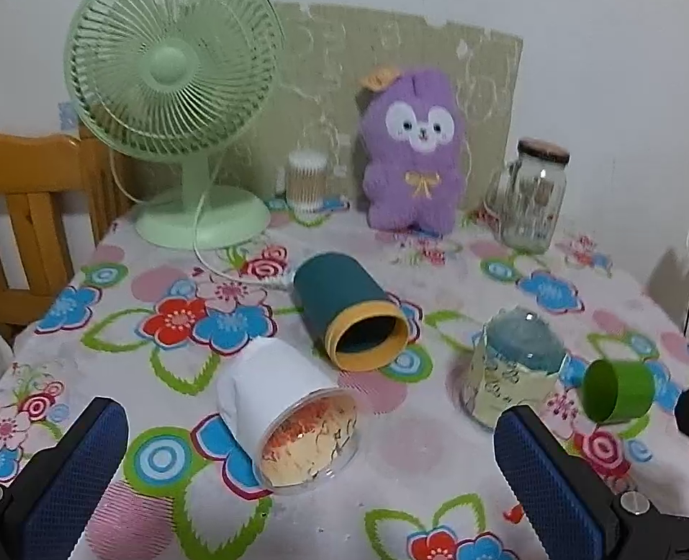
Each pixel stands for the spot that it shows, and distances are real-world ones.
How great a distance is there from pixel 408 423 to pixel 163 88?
0.35 metres

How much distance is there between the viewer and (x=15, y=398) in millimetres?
261

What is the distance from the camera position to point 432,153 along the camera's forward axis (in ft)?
1.77

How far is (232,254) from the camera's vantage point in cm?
48.7

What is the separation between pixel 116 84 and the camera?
0.35 m

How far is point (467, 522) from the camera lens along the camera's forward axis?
0.771 feet

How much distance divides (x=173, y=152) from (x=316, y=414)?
0.30 meters

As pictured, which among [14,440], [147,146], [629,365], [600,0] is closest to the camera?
[14,440]

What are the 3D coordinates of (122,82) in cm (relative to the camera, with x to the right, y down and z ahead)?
(-20.5, -18.6, 34.6)

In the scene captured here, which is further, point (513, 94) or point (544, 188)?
point (513, 94)

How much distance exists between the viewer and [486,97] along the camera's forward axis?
0.60m

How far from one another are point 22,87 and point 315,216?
50.4 centimetres

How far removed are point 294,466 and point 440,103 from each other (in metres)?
0.48

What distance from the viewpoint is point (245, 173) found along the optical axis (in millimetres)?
626

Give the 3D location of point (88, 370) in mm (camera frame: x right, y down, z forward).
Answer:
(-203, 73, 307)

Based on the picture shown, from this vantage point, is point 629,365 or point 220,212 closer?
point 629,365

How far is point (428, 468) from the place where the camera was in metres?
0.27

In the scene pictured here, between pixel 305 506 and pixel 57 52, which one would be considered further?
pixel 57 52

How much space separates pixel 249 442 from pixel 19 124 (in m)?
0.64

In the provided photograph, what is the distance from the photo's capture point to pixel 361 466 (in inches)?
10.57

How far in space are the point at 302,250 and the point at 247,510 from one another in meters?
0.33

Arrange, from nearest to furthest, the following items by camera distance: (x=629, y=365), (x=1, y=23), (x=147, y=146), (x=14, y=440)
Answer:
1. (x=14, y=440)
2. (x=629, y=365)
3. (x=147, y=146)
4. (x=1, y=23)

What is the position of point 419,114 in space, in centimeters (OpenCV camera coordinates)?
(9.9, -21.2, 53.9)
